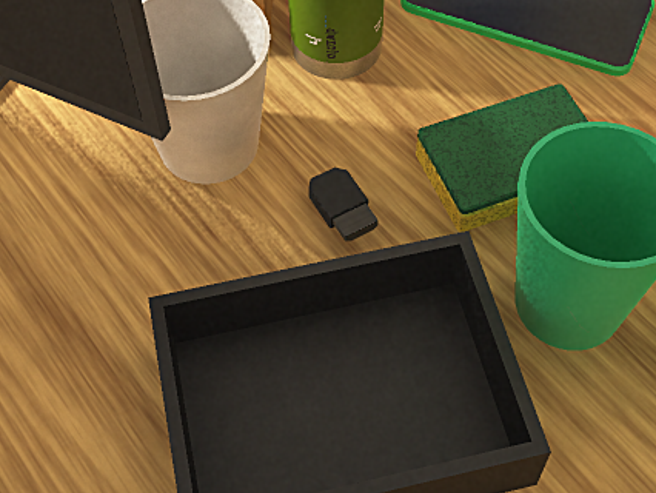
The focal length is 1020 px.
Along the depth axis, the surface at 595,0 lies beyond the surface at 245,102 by 4.7 inches.
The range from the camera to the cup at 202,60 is 23.3 inches.
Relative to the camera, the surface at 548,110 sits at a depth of 23.0 inches.
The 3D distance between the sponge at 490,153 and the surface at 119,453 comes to 10.0 inches.
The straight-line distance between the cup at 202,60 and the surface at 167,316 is 6.5 inches.
